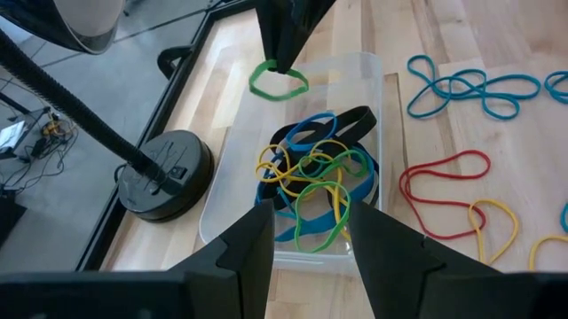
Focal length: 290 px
Give me the fingertip distance to the black round-based stand at pixel x=158, y=199.
[A] 10.9in
[B] 23.3in
[A]
